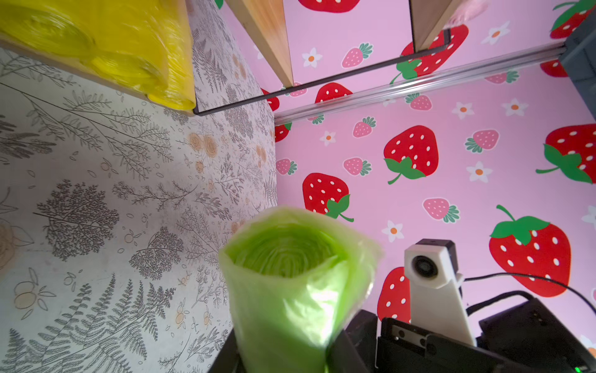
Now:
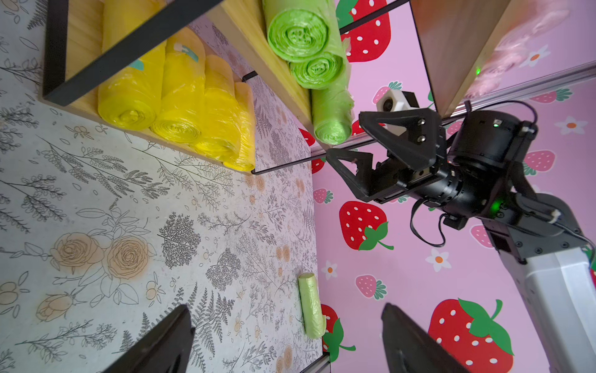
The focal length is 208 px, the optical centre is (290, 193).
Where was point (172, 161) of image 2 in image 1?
[59, 103]
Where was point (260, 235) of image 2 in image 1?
[211, 209]
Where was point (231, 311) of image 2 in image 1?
[171, 302]
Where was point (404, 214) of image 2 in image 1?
[366, 187]
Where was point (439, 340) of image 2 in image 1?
[388, 304]
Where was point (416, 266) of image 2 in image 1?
[373, 237]
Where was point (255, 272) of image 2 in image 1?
[204, 252]
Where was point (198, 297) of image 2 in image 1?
[117, 293]
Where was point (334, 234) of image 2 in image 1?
[297, 206]
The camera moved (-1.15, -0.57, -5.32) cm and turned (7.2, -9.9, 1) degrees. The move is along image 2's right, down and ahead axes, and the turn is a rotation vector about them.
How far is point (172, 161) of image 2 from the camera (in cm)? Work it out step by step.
Match in image 1: (59, 103)
Lens distortion: small
With the camera's turn undone = (59, 103) rotated by (-7.2, 9.9, -1) degrees = (133, 146)
Shift in x = 133 - 172 = -39 px
Pixels from centre = 133 - 290 = -157 px
Depth = (focal length · move right - pixels from centre · move ahead) / shift = (208 · (-1.15) - (-157) · (-5.32)) / (-39) = (-239.2 - 835.24) / (-39) = -1074.44 / (-39) = 27.5 cm
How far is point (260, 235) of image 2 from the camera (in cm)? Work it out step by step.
Match in image 1: (211, 209)
Lens distortion: small
With the camera's turn undone = (211, 209) rotated by (-7.2, 9.9, -1) degrees = (249, 235)
Shift in x = 249 - 260 = -11 px
Pixels from centre = 249 - 290 = -41 px
Depth = (focal length · move right - pixels from centre · move ahead) / shift = (208 · (-1.15) - (-41) · (-5.32)) / (-11) = (-239.2 - 218.12) / (-11) = -457.32 / (-11) = 41.6 cm
